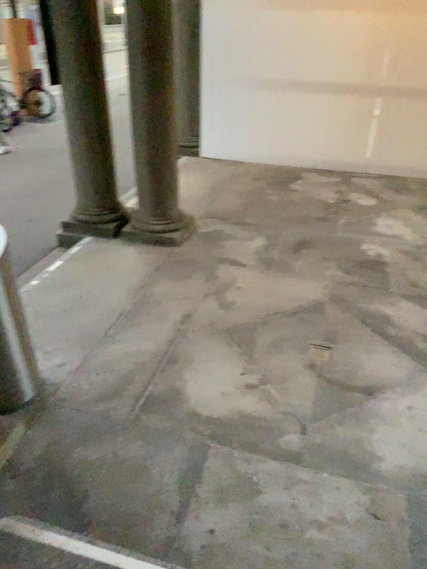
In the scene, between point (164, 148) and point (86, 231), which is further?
point (86, 231)

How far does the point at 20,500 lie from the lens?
2.27 meters

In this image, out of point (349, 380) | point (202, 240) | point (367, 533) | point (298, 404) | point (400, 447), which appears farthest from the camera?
point (202, 240)

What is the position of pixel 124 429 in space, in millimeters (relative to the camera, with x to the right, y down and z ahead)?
(-493, 845, 2641)

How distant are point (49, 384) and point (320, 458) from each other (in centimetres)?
166

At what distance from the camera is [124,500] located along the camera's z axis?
227 centimetres

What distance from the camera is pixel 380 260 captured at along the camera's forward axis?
14.5ft

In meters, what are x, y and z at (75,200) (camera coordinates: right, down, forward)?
(-1.38, -0.79, 4.75)

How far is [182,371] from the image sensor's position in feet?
10.1

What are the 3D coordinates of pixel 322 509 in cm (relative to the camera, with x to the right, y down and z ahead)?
(52, 110, 225)

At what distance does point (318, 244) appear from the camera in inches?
184

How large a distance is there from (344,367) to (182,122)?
8.51ft

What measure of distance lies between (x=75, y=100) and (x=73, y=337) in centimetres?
233

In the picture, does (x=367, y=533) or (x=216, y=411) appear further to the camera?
(x=216, y=411)

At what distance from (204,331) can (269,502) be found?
141cm

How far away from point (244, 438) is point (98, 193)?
311cm

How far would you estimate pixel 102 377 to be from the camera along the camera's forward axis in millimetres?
2996

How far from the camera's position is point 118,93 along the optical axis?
13.8ft

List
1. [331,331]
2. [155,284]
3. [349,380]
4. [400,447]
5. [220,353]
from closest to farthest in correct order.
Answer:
[400,447] < [349,380] < [220,353] < [331,331] < [155,284]

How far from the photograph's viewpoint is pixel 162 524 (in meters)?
2.16

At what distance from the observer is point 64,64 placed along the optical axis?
4.18 m

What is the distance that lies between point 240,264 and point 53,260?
68.7 inches
